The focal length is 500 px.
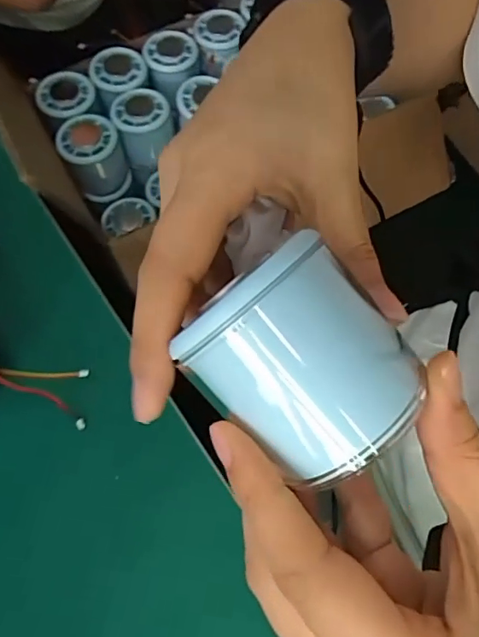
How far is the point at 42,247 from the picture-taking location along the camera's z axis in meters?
0.351

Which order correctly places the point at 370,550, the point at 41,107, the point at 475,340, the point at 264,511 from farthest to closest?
1. the point at 41,107
2. the point at 475,340
3. the point at 370,550
4. the point at 264,511

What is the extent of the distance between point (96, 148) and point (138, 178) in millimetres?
83

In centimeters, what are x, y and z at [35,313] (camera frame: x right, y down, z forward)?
(-13.8, -0.4, 33.9)

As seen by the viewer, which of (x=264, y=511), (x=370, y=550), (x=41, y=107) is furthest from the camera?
(x=41, y=107)

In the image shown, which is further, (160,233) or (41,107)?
(41,107)

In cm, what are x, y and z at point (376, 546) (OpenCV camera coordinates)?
(4.7, 7.8, 17.1)

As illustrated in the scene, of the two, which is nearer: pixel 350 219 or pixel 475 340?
pixel 350 219

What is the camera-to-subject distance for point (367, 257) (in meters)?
0.168

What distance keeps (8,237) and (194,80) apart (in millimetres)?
267

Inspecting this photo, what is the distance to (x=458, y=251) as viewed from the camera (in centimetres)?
51.4

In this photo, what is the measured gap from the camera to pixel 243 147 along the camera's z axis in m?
0.153

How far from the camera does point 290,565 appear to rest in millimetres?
124

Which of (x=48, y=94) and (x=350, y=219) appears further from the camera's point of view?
(x=48, y=94)

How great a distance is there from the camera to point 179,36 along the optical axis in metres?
0.534

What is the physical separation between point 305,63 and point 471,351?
0.230 meters

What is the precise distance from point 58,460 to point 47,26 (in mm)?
534

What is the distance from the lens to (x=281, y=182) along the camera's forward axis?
0.554 ft

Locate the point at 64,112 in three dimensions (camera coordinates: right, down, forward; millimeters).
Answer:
(-172, -204, 492)

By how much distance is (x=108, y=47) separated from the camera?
20.47 inches

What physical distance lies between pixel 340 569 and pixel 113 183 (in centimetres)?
47.0

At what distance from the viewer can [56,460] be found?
359 millimetres
